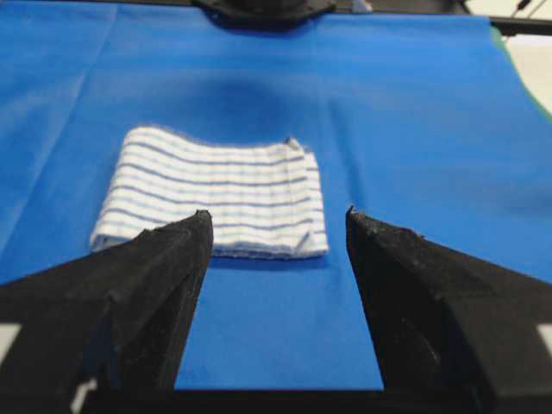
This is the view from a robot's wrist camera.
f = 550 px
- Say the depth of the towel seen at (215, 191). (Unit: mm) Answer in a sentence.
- From where the picture was taken, the towel seen at (215, 191) is about 480 millimetres away.
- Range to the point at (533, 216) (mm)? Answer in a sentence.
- The image puts the point at (533, 216) at a depth of 488 millimetres.
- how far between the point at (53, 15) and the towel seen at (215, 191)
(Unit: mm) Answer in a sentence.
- Measured point to point, the point at (53, 15) and the towel seen at (215, 191) are 435 millimetres apart.
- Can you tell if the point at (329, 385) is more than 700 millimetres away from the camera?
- no
